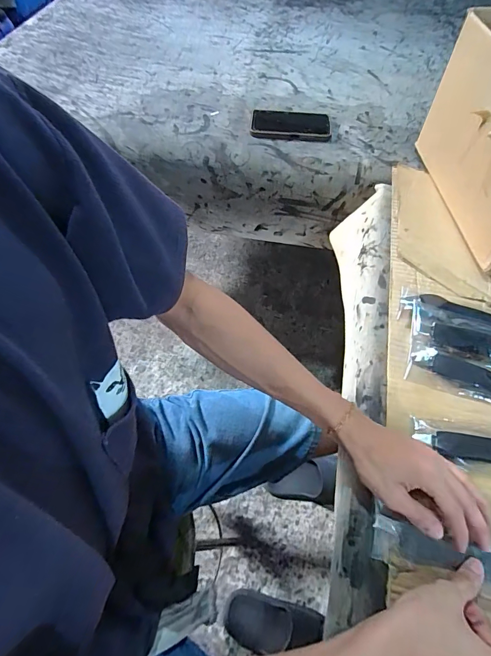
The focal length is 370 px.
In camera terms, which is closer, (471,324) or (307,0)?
(471,324)

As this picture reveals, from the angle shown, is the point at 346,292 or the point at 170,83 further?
the point at 170,83

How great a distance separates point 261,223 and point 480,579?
0.648m

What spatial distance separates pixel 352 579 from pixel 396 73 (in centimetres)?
101.1

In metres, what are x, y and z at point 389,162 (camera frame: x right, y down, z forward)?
(0.279, -0.322, 0.645)

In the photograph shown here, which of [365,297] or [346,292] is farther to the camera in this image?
[346,292]

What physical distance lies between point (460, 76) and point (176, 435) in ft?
2.381

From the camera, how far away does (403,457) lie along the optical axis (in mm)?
400

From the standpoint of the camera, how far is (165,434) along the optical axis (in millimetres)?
556

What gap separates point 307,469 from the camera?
115.7cm

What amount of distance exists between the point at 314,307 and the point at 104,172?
1.223m

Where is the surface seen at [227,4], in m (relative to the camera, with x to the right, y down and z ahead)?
(-0.053, -0.961, 0.957)

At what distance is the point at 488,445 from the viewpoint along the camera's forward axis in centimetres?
43.5

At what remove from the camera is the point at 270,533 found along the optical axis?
1.134 metres

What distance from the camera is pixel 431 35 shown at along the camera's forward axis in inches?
35.73

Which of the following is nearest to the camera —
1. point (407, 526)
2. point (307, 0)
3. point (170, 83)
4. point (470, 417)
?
point (407, 526)

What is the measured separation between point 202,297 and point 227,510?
0.924 metres

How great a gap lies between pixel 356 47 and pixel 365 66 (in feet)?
0.341

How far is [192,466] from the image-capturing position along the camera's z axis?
55.1 cm

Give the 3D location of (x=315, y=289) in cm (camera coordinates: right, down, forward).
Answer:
(28.5, -16.9, 143.4)

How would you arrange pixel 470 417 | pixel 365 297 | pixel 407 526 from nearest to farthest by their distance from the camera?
1. pixel 407 526
2. pixel 470 417
3. pixel 365 297

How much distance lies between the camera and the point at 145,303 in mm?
335

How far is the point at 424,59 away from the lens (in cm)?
82.6
